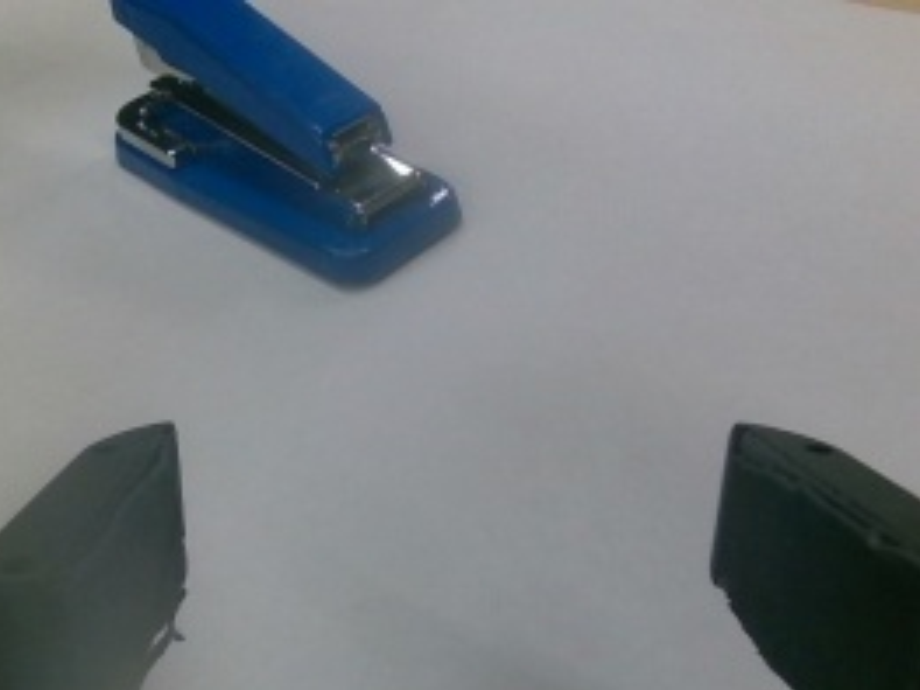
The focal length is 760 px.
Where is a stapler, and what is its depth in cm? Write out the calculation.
Position in the image: (253, 134)
Opposite edges: (222, 218), (318, 58)
Size in the image = √((318 - 222)² + (218 - 58)²) = 187 px
Actual size ≈ 5.5 cm
Depth = focal length · actual size / size in the image = 760 · 5.5 / 187 = 22.4 cm
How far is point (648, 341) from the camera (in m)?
0.192
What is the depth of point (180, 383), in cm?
19.9
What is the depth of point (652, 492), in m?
0.162
